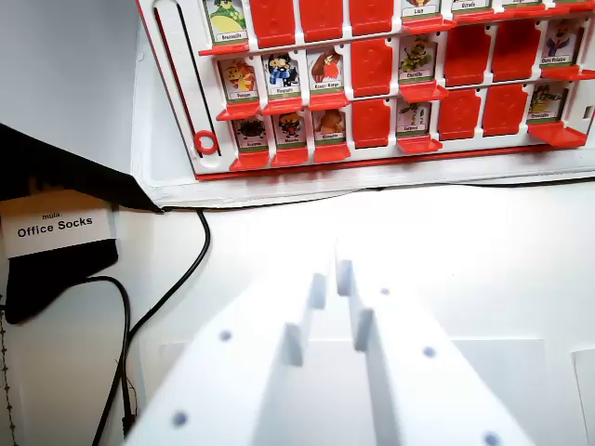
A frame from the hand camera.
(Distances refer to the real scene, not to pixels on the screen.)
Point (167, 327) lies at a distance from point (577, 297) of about 32.6 centimeters.
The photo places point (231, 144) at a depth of 26.3 centimeters.
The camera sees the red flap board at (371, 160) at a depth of 26.9 centimeters.
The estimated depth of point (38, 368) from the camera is 27.5 centimeters.
